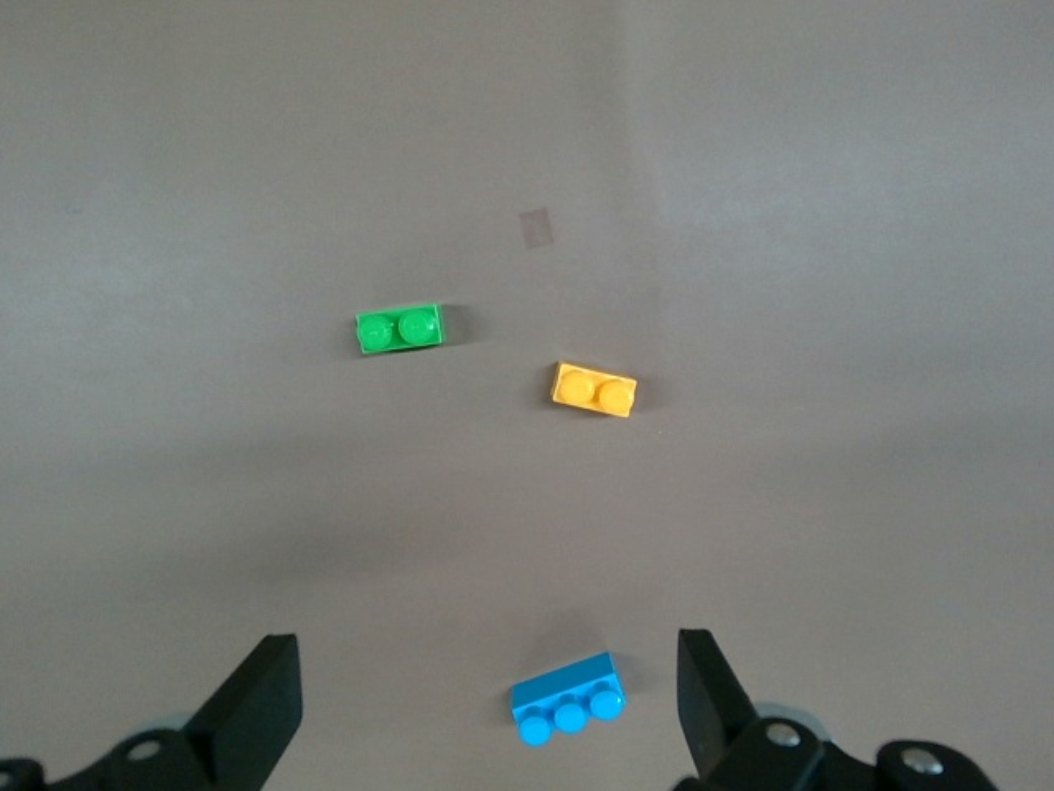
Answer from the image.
### If a visual-servo error is the green two-stud brick at x=401, y=328's pixel position minus the block at x=577, y=692's, does the x part of that error point left or right?
left

### A gripper sweeps horizontally across the image from the left edge to the right edge. Which does it pass first, the green two-stud brick at x=401, y=328 or the block at x=577, y=692?
the green two-stud brick

